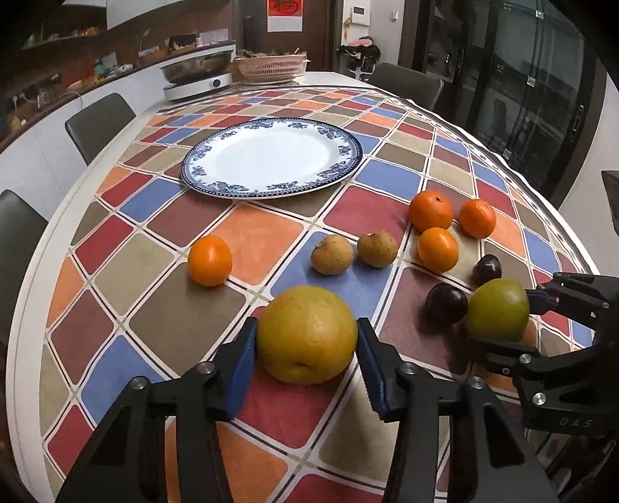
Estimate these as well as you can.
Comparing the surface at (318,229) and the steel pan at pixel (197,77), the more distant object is the steel pan at pixel (197,77).
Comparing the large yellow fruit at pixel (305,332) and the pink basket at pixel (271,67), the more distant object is the pink basket.
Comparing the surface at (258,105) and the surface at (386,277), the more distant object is the surface at (258,105).
